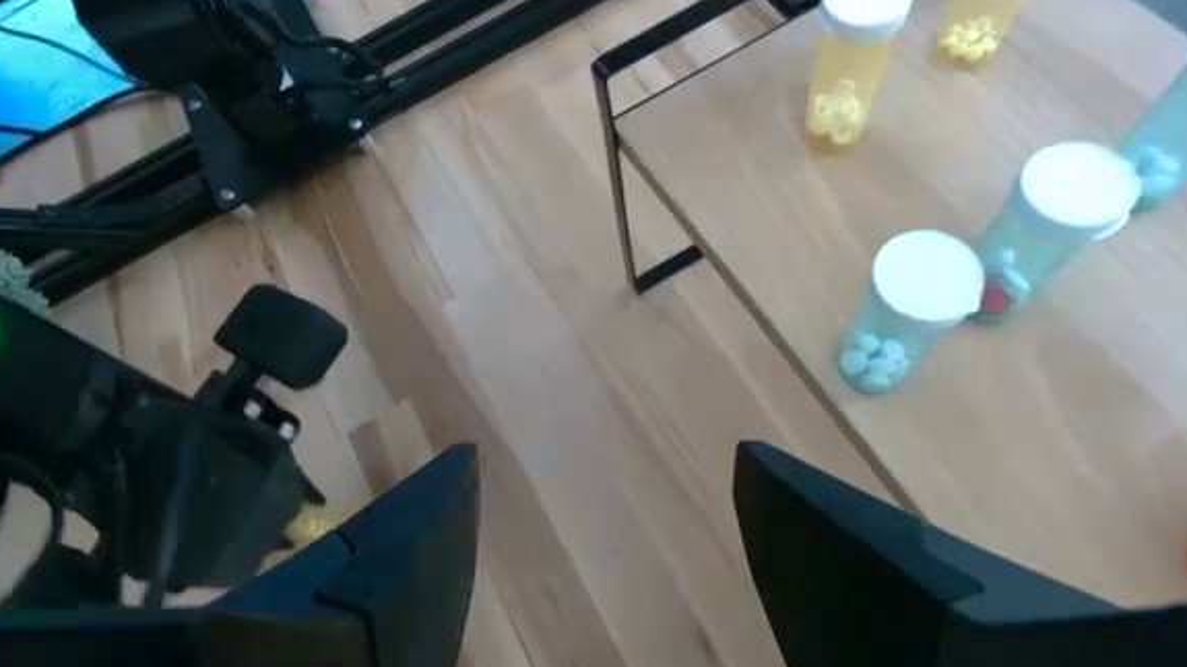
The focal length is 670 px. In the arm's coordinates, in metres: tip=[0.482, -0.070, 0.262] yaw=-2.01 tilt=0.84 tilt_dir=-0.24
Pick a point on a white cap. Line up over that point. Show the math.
White cap: at (927, 273)
Spot straight below the gripper: (686, 613)
Error right in the picture ≈ 0.074 m
Error up in the picture ≈ 0.061 m
Picture right, in the arm's axes = (cos(yaw), sin(yaw)) = (cos(-2.01), sin(-2.01)) = (-0.425, -0.905)
Picture up, in the arm's axes = (-sin(yaw), cos(yaw)) = (0.905, -0.425)
Move = error right × picture right + error up × picture up = 0.074 × (-0.425, -0.905) + 0.061 × (0.905, -0.425) = (0.024, -0.093) m
Goal = tip + move = (0.482, -0.070) + (0.024, -0.093) = (0.506, -0.163) m
Distance to move = √(0.024² + (-0.093)²) = 0.096 m
Lined up to begin with (within 0.02 m)? 0.096 ≥ 0.02, so no
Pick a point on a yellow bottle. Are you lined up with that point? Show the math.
Yellow bottle: at (837, 104)
Spot straight below the gripper: (686, 613)
Error right in the picture ≈ 0.075 m
Error up in the picture ≈ 0.157 m
Picture right, in the arm's axes = (cos(yaw), sin(yaw)) = (cos(-2.01), sin(-2.01)) = (-0.425, -0.905)
Picture up, in the arm's axes = (-sin(yaw), cos(yaw)) = (0.905, -0.425)
Move = error right × picture right + error up × picture up = 0.075 × (-0.425, -0.905) + 0.157 × (0.905, -0.425) = (0.110, -0.135) m
Goal = tip + move = (0.482, -0.070) + (0.110, -0.135) = (0.592, -0.205) m
Distance to move = √(0.110² + (-0.135)²) = 0.174 m
Lined up (within 0.02 m)? 0.174 ≥ 0.02, so no
